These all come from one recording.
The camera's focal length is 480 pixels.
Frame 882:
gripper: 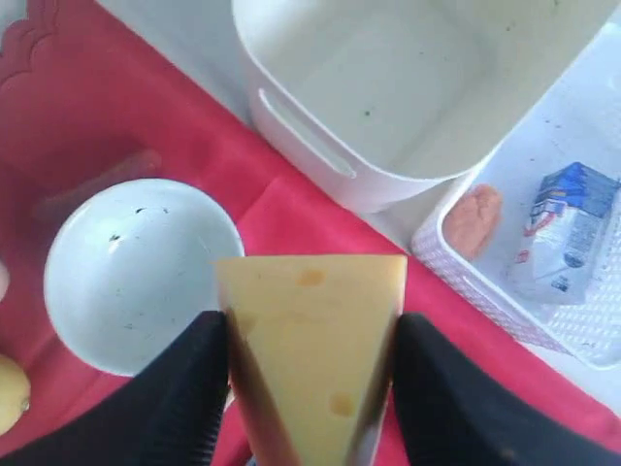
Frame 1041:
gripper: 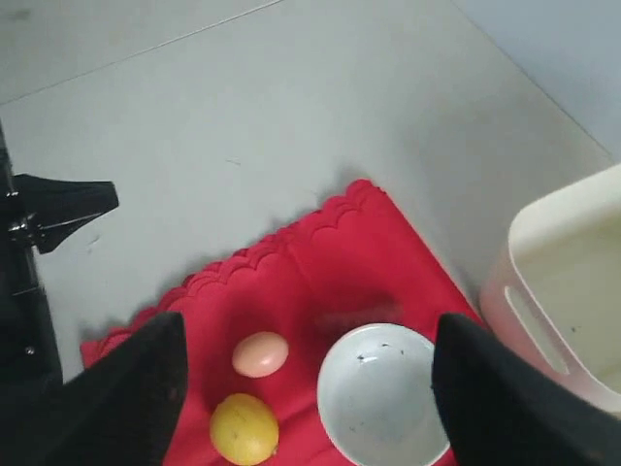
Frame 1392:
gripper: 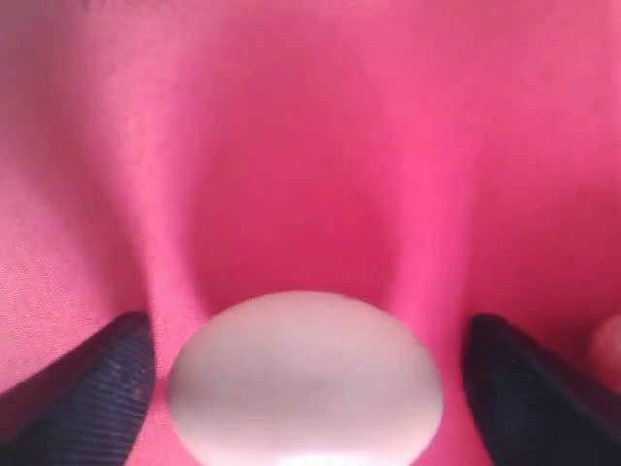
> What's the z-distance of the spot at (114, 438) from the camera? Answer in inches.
3.9
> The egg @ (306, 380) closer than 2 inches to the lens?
no
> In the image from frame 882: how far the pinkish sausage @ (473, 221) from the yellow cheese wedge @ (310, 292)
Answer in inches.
11.8
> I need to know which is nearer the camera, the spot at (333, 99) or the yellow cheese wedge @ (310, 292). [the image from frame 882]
yellow cheese wedge @ (310, 292)
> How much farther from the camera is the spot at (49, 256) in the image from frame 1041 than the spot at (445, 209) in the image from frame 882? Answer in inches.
10.6
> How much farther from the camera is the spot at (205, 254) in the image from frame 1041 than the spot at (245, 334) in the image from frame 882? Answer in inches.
18.7
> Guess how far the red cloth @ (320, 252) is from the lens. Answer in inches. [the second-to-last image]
22.0
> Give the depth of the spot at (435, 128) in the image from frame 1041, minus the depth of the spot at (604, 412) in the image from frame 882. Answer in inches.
10.8
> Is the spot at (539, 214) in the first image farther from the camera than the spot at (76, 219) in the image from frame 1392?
yes
